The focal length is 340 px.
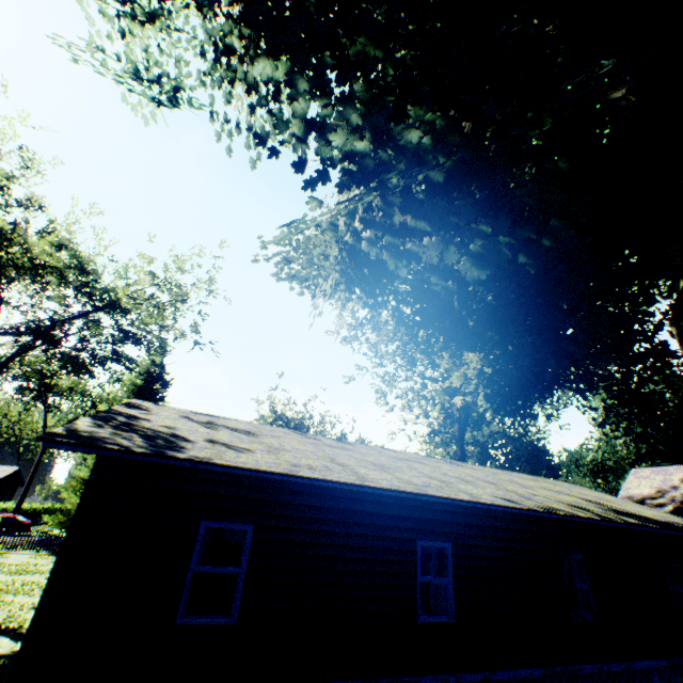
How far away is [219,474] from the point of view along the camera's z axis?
7055 mm

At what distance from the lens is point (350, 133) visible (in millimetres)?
4988

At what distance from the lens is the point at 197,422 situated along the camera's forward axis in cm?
986

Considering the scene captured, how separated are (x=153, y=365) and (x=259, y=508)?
92.6 ft

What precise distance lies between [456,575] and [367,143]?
31.0ft

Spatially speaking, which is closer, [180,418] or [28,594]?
[180,418]

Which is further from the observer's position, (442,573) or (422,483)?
(442,573)

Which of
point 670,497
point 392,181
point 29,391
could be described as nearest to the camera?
point 392,181

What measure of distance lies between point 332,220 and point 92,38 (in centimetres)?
760

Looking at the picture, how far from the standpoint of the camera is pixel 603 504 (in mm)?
12609

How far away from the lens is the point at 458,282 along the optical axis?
9008 mm

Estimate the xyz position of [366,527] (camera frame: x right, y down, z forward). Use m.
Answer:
(0.58, 4.30, 7.88)

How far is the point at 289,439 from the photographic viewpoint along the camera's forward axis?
35.1ft

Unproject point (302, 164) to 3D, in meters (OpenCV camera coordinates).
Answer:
(-0.61, -2.78, 5.38)

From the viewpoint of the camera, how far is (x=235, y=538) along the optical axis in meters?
15.2

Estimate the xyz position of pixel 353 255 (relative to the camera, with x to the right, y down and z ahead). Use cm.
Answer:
(38, -266, 1058)

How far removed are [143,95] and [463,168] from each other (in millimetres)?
8749

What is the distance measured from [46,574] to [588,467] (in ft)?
256

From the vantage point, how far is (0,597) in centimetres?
1328

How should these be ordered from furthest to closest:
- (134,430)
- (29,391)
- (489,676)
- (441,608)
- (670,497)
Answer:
(29,391) → (670,497) → (441,608) → (489,676) → (134,430)

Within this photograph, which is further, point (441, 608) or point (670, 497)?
point (670, 497)

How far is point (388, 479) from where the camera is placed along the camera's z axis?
7.91 metres

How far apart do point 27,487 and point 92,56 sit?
47.0m
